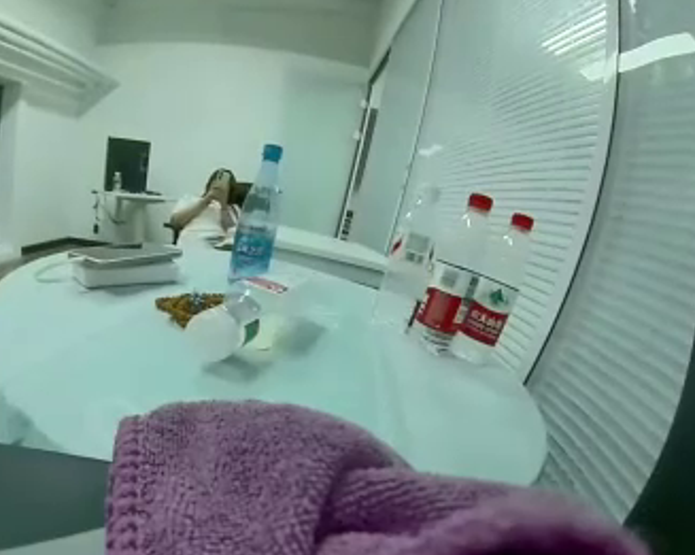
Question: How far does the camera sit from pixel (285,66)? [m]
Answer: 3.267

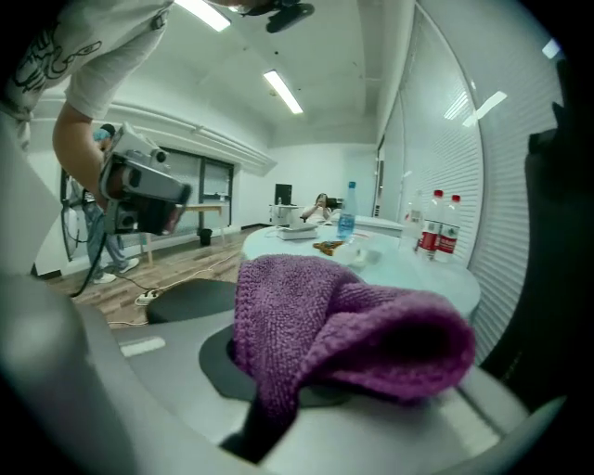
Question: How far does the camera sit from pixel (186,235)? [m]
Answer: 2.556

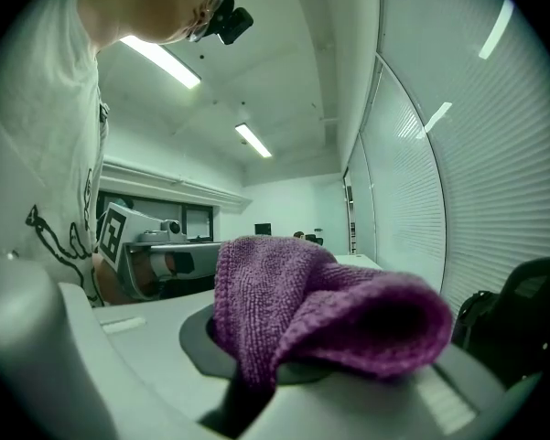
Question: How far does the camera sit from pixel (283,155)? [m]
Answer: 4.069

